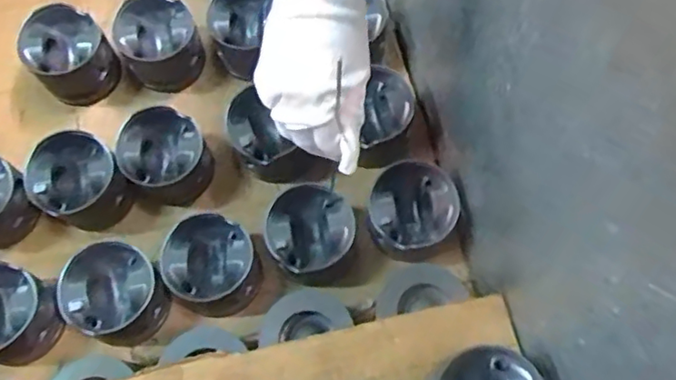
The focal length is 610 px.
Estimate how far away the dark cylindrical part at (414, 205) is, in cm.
63.1
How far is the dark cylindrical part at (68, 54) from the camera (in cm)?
68.2
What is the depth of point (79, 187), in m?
0.606
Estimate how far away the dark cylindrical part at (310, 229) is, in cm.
62.7
